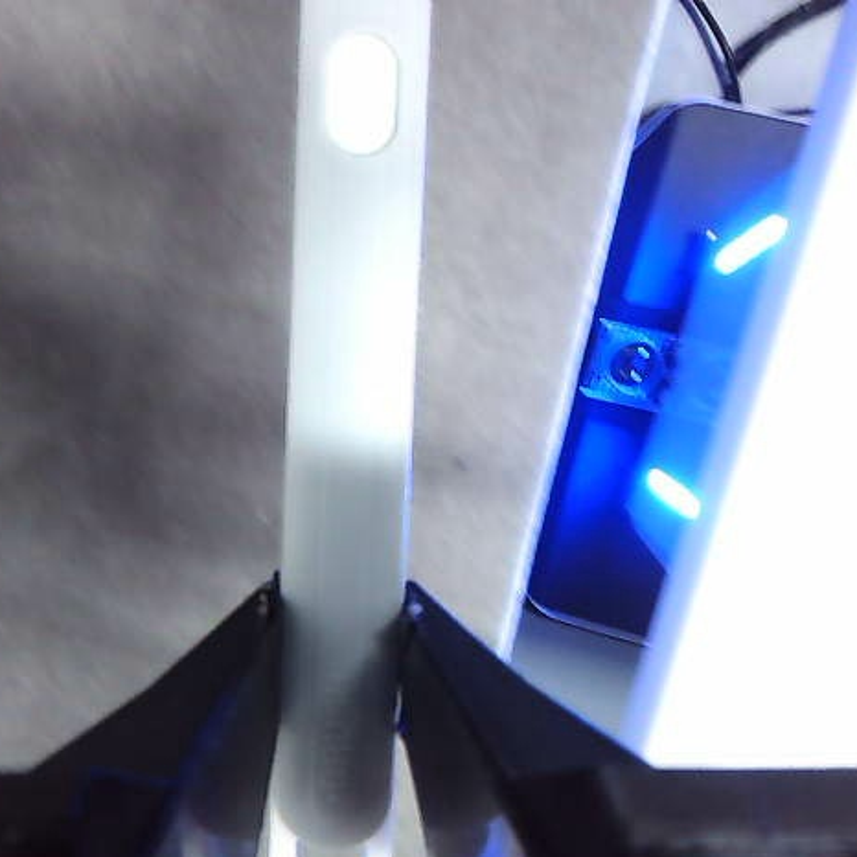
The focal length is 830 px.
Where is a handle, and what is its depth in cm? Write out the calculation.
Location: (361, 331)
Endpoints: (288, 438), (411, 443)
Size in the image = √((411 − 288)² + (443 − 438)²) = 123 px
Real size ≈ 1.7 cm
Distance = focal length × real size ÷ size in the image = 830 × 1.7 ÷ 123 = 11.5 cm
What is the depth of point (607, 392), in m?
0.888
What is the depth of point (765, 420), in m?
0.211
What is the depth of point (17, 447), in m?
0.223
